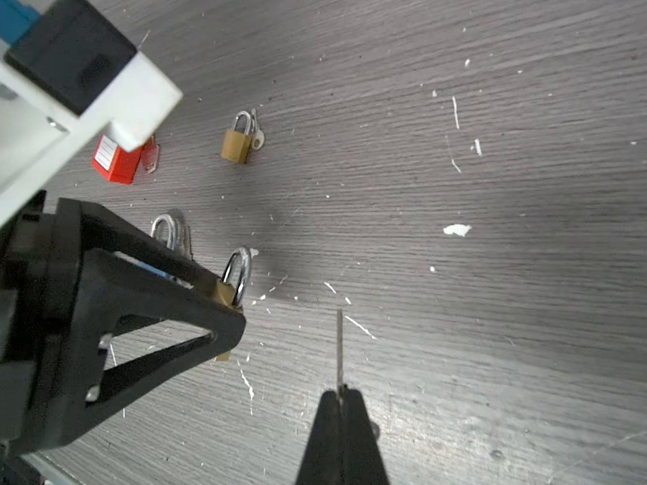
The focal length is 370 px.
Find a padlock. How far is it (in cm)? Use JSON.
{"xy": [239, 141], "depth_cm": 25.7}
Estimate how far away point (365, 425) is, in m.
0.078
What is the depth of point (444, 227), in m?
0.187
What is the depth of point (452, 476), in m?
0.171
